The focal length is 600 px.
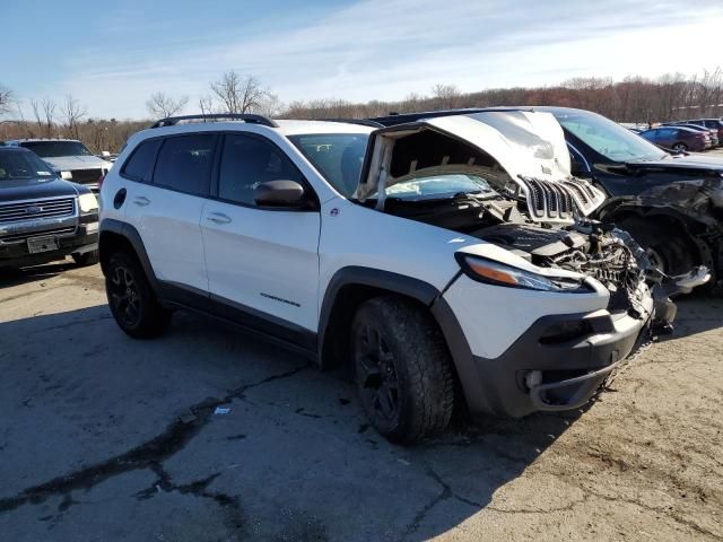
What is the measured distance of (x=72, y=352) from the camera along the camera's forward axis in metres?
5.27

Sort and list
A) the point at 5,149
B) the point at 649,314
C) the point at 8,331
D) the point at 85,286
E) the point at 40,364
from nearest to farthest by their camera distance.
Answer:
1. the point at 649,314
2. the point at 40,364
3. the point at 8,331
4. the point at 85,286
5. the point at 5,149

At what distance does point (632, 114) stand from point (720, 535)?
8431 centimetres

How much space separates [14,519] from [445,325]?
2.31 meters

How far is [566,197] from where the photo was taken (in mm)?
3732

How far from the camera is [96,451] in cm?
354

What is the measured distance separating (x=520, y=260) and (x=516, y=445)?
1.13 m

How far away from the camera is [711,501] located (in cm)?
277

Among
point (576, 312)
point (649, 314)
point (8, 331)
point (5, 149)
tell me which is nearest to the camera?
point (576, 312)

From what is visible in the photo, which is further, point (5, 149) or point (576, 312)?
point (5, 149)

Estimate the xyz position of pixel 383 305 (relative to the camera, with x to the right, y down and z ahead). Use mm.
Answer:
(120, 187, 3262)

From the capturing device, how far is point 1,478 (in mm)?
3307

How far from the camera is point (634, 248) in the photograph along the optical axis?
12.7 ft

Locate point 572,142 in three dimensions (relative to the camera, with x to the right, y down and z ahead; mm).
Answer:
(2184, -1329, 6219)

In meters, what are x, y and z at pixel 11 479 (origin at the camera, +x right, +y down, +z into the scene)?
(-1.92, 1.14, 3.29)

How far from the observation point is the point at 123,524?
2.84 m

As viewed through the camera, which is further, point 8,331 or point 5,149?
point 5,149

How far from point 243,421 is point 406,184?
6.23 ft

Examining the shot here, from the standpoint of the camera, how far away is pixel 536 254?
122 inches

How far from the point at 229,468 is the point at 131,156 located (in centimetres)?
332

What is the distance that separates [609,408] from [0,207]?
7.72m

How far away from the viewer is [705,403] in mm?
3727

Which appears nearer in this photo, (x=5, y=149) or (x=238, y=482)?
(x=238, y=482)
